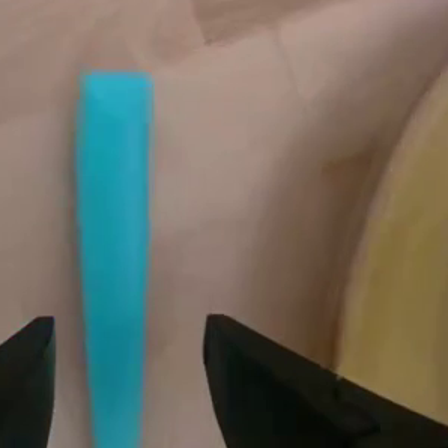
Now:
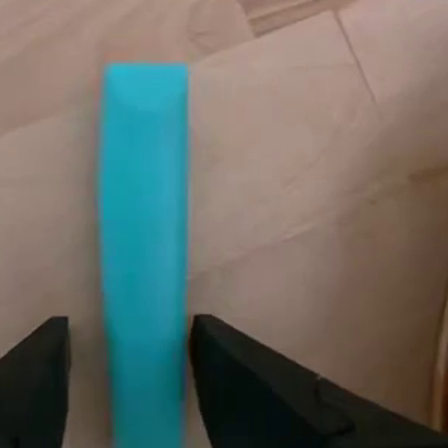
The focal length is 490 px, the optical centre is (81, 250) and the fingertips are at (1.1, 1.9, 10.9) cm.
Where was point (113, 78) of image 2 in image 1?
[89, 85]
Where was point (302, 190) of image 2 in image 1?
[241, 176]
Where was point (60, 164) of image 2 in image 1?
[44, 153]
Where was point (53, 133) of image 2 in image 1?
[37, 128]
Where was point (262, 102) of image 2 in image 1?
[210, 101]
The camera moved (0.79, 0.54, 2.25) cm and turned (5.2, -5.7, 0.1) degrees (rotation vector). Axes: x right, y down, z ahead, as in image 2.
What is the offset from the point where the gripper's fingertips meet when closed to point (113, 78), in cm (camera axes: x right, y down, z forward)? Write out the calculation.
In image 1: (89, 85)
Lens distortion: small
Without the rotation = (89, 85) rotated by (-5.2, 5.7, -0.1) degrees = (137, 132)
Disparity in y = 132 - 78 = 54 px
Pixels from centre = 132 - 250 = -118 px
Depth = (focal length * move down - pixels from centre * move ahead) / disparity = (490 * 0.54 - (-118) * 2.25) / 54 = (264.6 - (-265.5)) / 54 = 530.1 / 54 = 9.8 cm
Right of the camera = (x - centre x) * depth / focal length = (113 - 81) * 9.8 / 490 = 0.6 cm
Down from the camera = (y - centre y) * depth / focal length = (78 - 250) * 9.8 / 490 = -3.4 cm
Offset = (right, down, depth) - fingertips = (0.6, -3.4, 9.8) - (1.1, 1.9, 10.9) = (-0.5, -5.3, -1.1) cm
Between the fingers? no
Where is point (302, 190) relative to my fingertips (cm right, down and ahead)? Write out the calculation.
In image 1: (241, 176)
Lens distortion: small
Without the rotation = (241, 176) rotated by (-5.2, 5.7, -0.1) degrees = (295, 219)
Disparity in y = 219 - 190 = 29 px
Pixels from centre = 219 - 250 = -31 px
Depth = (focal length * move down - pixels from centre * move ahead) / disparity = (490 * 0.54 - (-31) * 2.25) / 29 = (264.6 - (-69.75)) / 29 = 334.35 / 29 = 11.5 cm
Right of the camera = (x - centre x) * depth / focal length = (302 - 81) * 11.5 / 490 = 5.2 cm
Down from the camera = (y - centre y) * depth / focal length = (190 - 250) * 11.5 / 490 = -1.4 cm
Offset = (right, down, depth) - fingertips = (5.2, -1.4, 11.5) - (1.1, 1.9, 10.9) = (4.1, -3.3, 0.6) cm
Between the fingers? no
